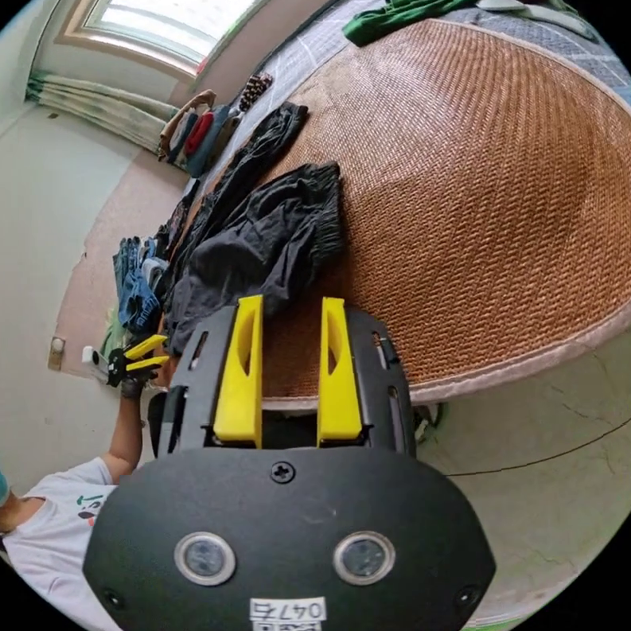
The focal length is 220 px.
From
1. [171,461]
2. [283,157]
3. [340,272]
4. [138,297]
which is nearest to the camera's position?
[171,461]

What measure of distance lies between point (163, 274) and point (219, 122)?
0.992 metres

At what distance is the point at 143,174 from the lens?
1.901 meters

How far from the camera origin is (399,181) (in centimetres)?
18.7

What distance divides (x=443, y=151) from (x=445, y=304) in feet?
0.472

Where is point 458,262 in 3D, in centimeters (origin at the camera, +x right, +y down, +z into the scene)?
(10.4, -3.7, 14.1)

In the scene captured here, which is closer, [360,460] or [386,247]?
[360,460]

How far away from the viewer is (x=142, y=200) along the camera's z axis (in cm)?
190.5

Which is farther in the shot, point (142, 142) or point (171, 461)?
point (142, 142)

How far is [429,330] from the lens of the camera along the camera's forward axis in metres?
0.151

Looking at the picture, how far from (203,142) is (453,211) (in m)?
1.493

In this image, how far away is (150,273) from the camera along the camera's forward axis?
1.013m

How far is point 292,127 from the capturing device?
37.1 centimetres

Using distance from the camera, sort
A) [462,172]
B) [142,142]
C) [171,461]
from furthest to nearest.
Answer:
[142,142]
[462,172]
[171,461]

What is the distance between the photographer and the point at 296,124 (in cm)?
36.9

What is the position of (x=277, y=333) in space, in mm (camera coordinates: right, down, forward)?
(-47, 22, 276)

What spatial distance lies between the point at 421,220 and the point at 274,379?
22.9 cm

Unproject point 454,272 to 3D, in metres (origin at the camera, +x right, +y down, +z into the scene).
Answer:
(0.101, -0.030, 0.142)

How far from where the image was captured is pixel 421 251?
164mm

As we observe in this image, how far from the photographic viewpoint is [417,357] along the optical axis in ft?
0.501

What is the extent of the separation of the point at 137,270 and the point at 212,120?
1.061m

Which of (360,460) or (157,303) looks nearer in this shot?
(360,460)

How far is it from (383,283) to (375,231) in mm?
54
